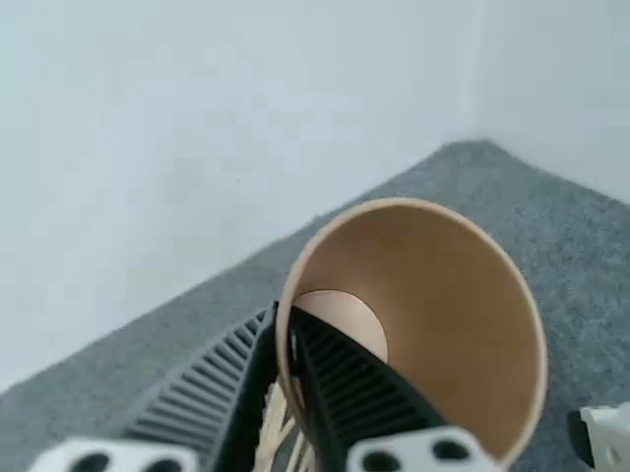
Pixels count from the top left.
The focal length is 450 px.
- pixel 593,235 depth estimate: 46.0 centimeters
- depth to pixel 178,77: 42.5 centimeters
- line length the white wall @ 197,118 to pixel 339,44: 18.2 centimeters
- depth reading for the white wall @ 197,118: 46.5 centimeters
